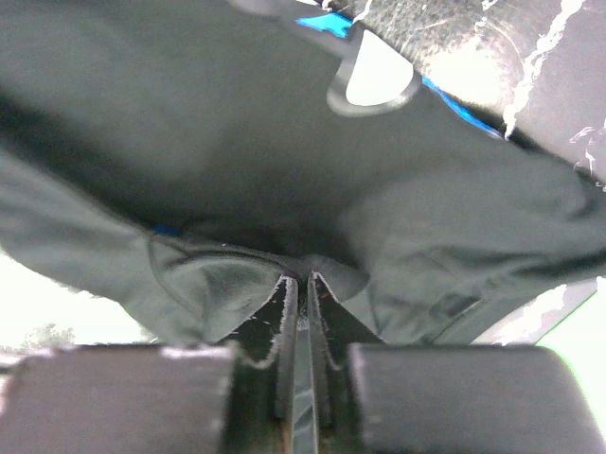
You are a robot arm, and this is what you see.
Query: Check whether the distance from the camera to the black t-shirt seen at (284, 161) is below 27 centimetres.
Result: Yes
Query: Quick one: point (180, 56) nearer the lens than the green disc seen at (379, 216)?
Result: I can't tell, because I don't see any green disc.
